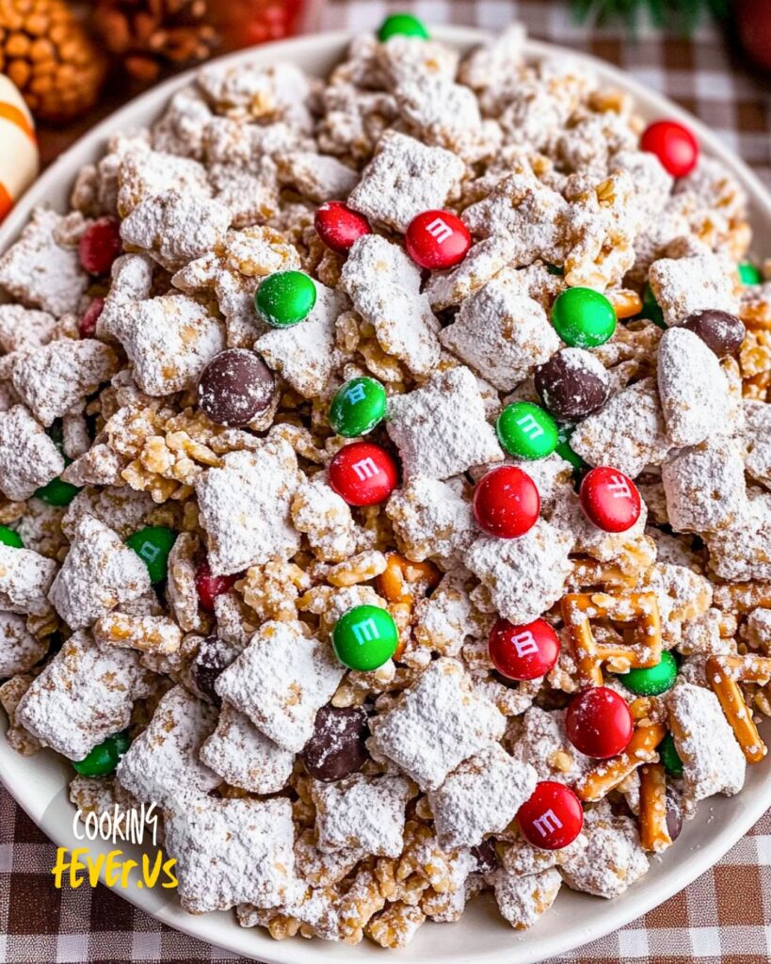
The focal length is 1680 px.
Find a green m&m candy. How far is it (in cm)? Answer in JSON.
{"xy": [364, 637], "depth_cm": 30.7}
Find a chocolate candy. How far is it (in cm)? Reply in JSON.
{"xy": [336, 744], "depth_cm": 31.6}
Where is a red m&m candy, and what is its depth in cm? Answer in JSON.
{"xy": [505, 503], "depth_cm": 31.1}
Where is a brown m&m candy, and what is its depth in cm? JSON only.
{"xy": [572, 384], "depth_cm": 32.0}
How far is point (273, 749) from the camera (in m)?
0.315
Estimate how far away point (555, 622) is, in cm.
32.5
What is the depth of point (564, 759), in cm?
31.8
